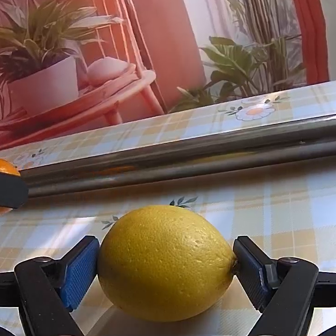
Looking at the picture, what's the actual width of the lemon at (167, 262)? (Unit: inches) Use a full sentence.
The lemon at (167, 262) measures 2.0 in across.
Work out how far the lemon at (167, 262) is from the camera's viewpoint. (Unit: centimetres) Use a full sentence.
The distance between the lens and the lemon at (167, 262) is 12.0 cm.
